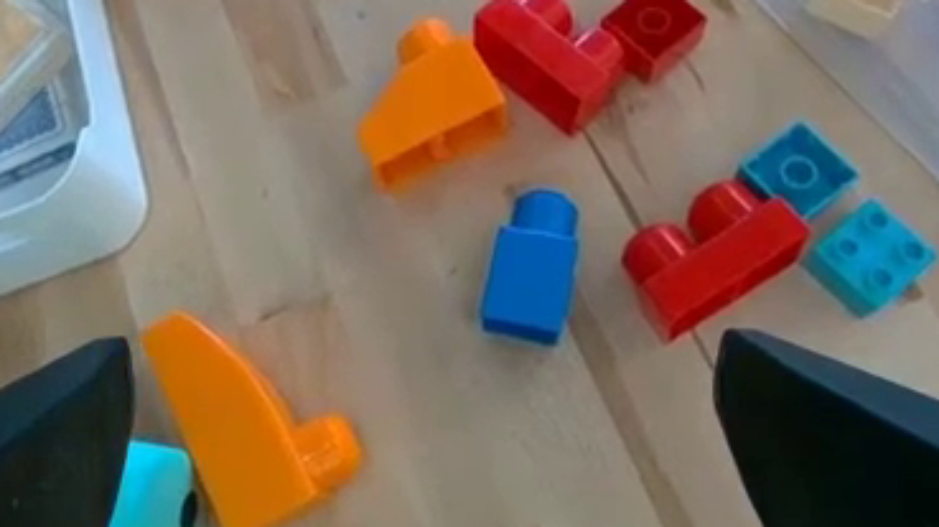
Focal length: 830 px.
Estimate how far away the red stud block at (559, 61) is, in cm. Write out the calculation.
Real span ≈ 6.7 cm
Edges: (488, 3), (606, 100)
Span in pixels = √((606 - 488)² + (100 - 3)²) = 153 px
Depth = focal length × real span / span in pixels = 830 × 6.7 / 153 = 36.3 cm
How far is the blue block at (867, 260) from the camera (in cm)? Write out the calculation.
Real span ≈ 3.5 cm
Edges: (836, 294), (900, 225)
Span in pixels = √((900 - 836)² + (294 - 225)²) = 94 px
Depth = focal length × real span / span in pixels = 830 × 3.5 / 94 = 30.9 cm
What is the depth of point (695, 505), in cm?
31.6
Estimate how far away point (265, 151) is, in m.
0.397
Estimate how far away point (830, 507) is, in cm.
8.6
